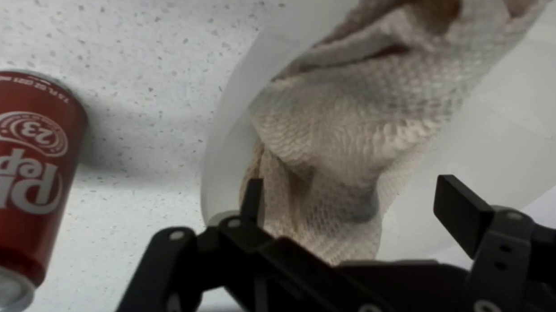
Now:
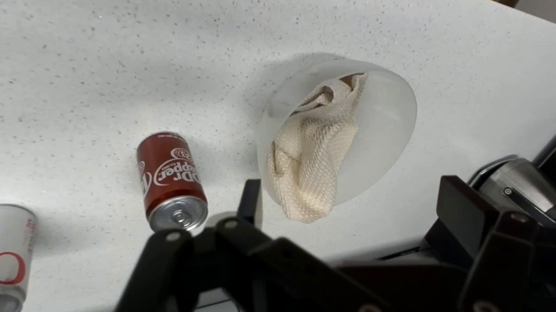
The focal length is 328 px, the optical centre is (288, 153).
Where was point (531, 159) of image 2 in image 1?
out of view
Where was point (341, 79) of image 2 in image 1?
out of view
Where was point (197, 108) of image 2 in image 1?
[98, 31]
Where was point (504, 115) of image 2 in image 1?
out of view
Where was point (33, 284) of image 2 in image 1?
out of view
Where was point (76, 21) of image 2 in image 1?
out of view
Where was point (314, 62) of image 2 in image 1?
out of view
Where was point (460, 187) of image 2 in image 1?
on the gripper
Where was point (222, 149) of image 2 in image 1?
[165, 128]
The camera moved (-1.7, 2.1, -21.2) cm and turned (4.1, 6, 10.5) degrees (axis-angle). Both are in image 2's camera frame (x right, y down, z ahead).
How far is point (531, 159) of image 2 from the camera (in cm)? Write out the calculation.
Match in image 1: out of view, so can't triangulate
Depth ~ 85.9 cm
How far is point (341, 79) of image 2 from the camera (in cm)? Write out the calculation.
Match in image 1: out of view, so can't triangulate
Depth ~ 30.8 cm
